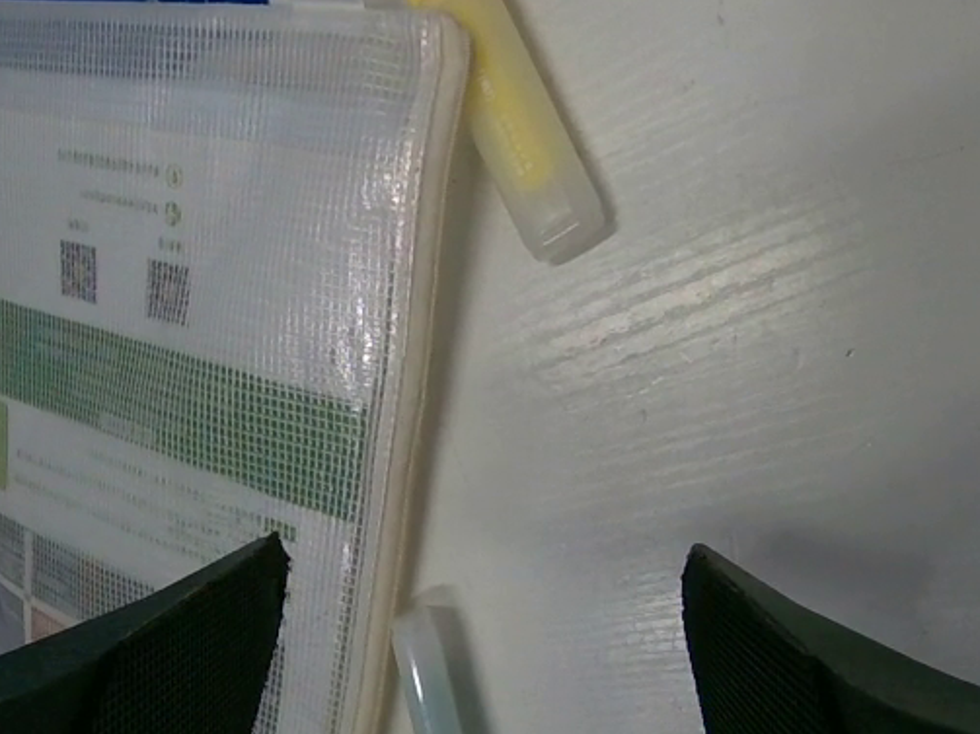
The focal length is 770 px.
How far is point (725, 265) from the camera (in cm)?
19.4
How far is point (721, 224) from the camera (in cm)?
19.3
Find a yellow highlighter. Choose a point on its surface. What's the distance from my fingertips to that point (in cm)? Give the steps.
Where the fingertips would meet: at (479, 553), depth ~ 14.9 cm
Yellow highlighter: at (523, 141), depth ~ 20.0 cm
Forward = object depth - fingertip depth = 20.0 - 14.9 = 5.1 cm
Right of the fingertips ~ 0.9 cm
Down from the fingertips ~ -10.2 cm
Straight-line distance = sqrt(forward**2 + right**2 + down**2) = sqrt(5.1**2 + 0.9**2 + (-10.2)**2) = 11.4 cm
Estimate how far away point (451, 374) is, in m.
0.23
